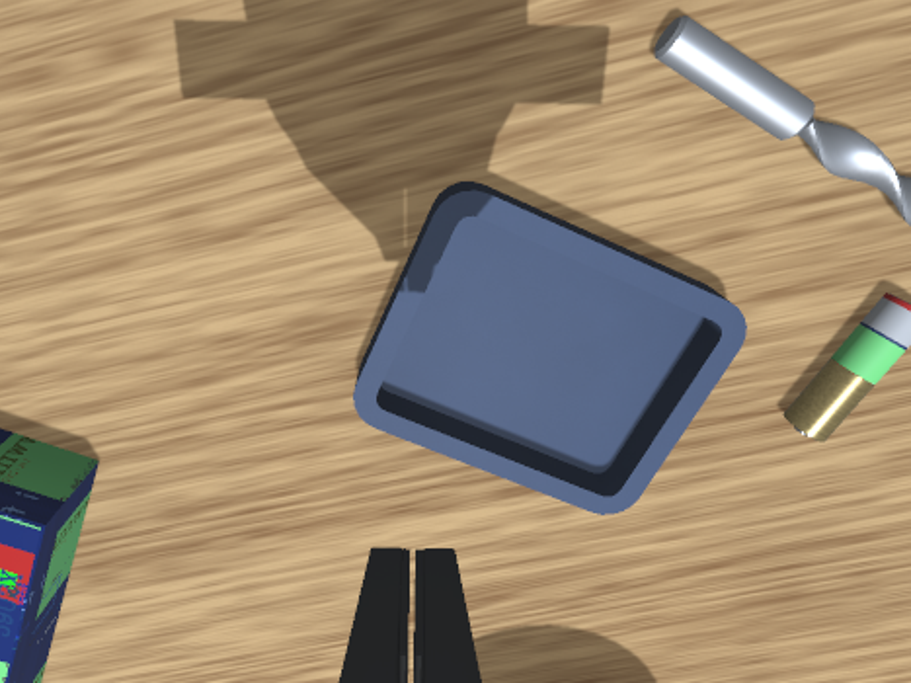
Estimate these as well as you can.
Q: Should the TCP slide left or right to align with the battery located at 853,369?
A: Right, that's it.
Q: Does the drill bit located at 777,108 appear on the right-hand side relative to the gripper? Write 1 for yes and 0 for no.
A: 1
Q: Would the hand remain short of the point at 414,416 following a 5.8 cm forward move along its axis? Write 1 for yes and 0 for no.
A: 1
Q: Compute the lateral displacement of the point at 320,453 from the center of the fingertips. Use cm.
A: About 3.4 cm left.
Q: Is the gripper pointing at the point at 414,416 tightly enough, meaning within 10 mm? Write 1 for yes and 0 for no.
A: 0
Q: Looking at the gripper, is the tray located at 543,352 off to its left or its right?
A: Right, judging by the image.
